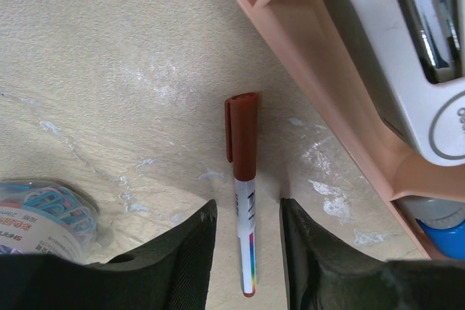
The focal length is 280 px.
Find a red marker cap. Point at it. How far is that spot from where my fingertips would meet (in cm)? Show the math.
Where the fingertips would meet: at (253, 204), depth ≈ 14.8 cm
Red marker cap: at (242, 104), depth ≈ 11.6 cm
Forward = object depth - fingertip depth = 11.6 - 14.8 = -3.2 cm
Right of the fingertips ≈ -0.3 cm
Down from the fingertips ≈ -4.7 cm
Straight-line distance = sqrt(forward^2 + right^2 + down^2) = sqrt((-3.2)^2 + (-0.3)^2 + (-4.7)^2) = 5.7 cm
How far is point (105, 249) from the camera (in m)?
0.172
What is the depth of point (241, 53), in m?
0.113
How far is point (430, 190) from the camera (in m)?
0.092
